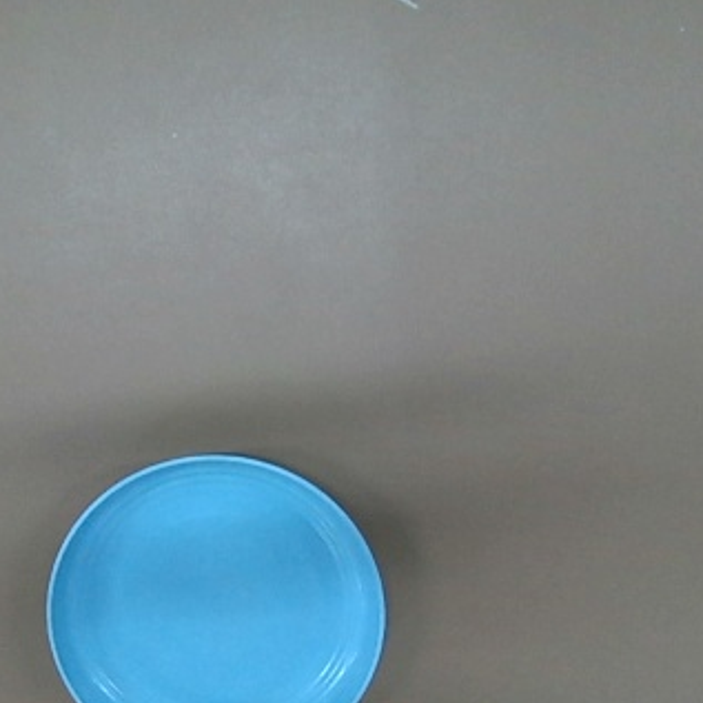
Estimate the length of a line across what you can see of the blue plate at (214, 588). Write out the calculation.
Actual size ≈ 19.6 cm
Edges: (49, 613), (384, 613)
Size in the image = 384 - 49 = 335 px
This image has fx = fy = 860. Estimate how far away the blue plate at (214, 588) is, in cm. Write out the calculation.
Depth = focal length * actual size / size in the image = 860 * 19.6 / 335 = 50.3 cm
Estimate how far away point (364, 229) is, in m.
0.48
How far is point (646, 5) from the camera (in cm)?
45.7
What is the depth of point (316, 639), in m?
0.52
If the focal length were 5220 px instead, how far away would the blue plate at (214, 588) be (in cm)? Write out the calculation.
Depth = focal length * actual size / size in the image = 5220 * 19.6 / 335 = 305.4 cm
